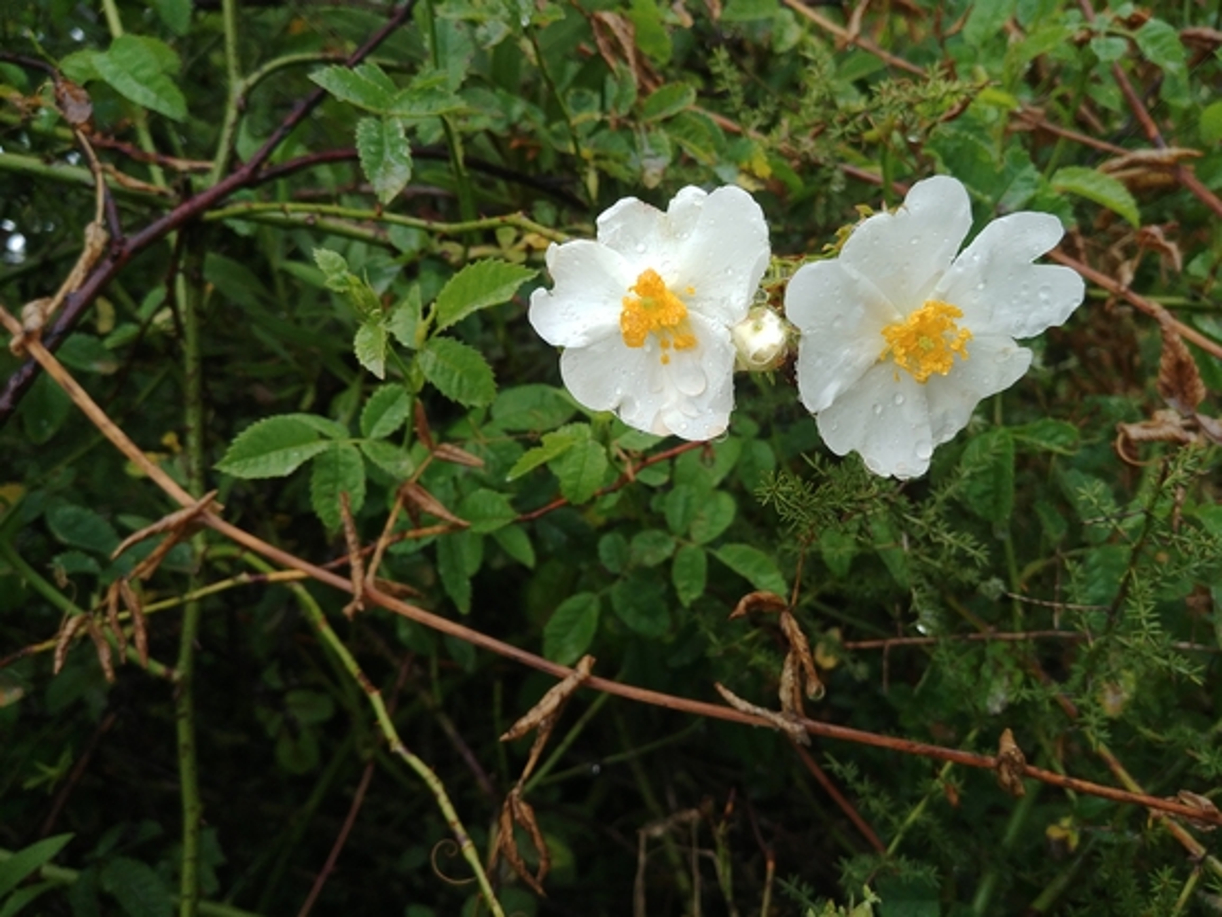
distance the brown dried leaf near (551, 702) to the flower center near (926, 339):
3 in
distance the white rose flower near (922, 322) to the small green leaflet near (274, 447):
5 in
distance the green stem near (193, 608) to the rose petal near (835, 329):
6 in
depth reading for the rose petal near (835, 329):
10 in
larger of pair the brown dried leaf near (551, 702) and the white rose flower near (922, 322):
The white rose flower
